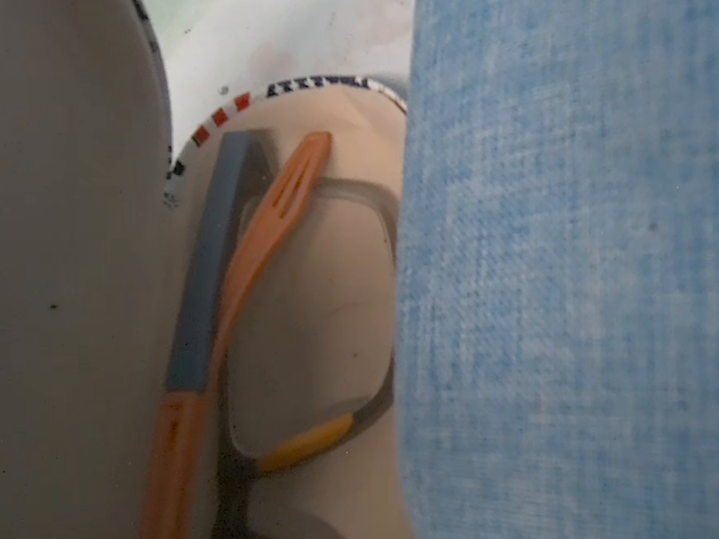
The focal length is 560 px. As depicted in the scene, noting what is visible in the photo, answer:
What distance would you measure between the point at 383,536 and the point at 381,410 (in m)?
0.020

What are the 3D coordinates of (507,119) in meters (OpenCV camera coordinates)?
(0.021, -0.019, 0.076)

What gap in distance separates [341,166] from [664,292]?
0.249 ft

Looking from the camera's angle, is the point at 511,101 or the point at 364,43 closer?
the point at 511,101

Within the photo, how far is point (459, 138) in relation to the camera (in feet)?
0.258

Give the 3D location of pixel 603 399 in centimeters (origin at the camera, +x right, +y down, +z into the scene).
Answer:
(2.8, 1.4, 6.0)

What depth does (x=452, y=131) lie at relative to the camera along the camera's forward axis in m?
0.080

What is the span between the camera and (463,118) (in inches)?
3.14

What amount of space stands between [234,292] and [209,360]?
13 mm

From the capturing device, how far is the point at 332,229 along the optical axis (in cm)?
11.9

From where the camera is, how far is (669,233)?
0.204 feet

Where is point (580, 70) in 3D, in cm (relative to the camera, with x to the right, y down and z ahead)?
(3.0, -2.5, 7.2)

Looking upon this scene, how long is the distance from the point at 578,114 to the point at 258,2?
0.125 m

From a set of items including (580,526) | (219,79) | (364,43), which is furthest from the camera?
(219,79)

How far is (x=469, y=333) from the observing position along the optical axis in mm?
68

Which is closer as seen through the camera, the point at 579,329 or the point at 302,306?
the point at 579,329

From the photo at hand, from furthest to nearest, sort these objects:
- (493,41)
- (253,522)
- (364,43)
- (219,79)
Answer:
(219,79), (364,43), (253,522), (493,41)

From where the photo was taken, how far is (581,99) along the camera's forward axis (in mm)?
71

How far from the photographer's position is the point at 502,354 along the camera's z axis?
6.5 centimetres

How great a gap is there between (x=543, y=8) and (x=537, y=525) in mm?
64

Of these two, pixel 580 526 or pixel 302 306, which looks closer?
pixel 580 526

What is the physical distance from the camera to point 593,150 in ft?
0.226
